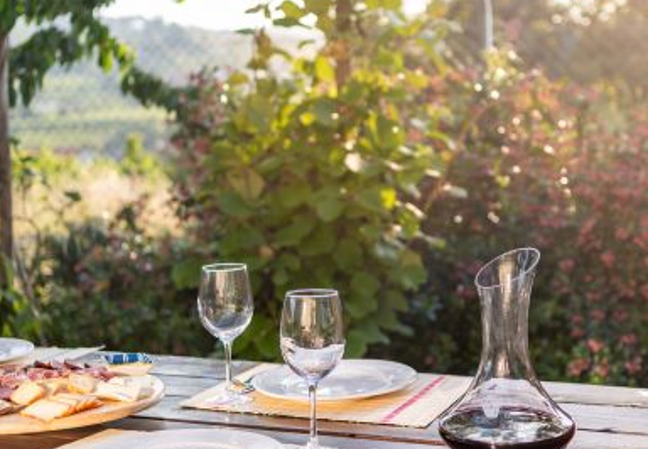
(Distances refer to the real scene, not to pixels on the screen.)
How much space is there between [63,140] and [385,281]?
2902 mm

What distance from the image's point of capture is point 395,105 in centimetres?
342

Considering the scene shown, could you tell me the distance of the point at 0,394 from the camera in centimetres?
158

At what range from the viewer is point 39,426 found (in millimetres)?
1509

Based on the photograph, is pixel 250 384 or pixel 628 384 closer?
pixel 250 384

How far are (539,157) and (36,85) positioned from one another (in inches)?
62.8

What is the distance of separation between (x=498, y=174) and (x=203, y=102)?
95cm

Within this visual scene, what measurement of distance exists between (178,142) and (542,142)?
1.15m

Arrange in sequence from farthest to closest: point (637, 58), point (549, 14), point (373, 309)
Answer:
1. point (549, 14)
2. point (637, 58)
3. point (373, 309)

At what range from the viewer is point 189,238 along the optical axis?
12.4 ft

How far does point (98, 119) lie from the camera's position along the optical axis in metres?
5.56

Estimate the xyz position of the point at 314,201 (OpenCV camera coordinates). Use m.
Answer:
(-0.02, -0.06, 2.93)

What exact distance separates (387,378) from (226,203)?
4.27 ft

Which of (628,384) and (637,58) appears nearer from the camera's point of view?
(628,384)

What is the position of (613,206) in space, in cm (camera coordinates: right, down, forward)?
(79, -5, 314)

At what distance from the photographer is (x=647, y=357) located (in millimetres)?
3211

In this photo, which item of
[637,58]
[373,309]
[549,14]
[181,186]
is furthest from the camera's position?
[549,14]

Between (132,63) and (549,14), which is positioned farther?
(549,14)

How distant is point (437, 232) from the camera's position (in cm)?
352

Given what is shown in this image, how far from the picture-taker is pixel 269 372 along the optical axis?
183 cm

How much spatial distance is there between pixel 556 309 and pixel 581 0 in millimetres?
7653

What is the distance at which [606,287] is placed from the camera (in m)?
3.14

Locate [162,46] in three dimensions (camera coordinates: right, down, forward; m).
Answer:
(-0.67, -0.75, 4.90)
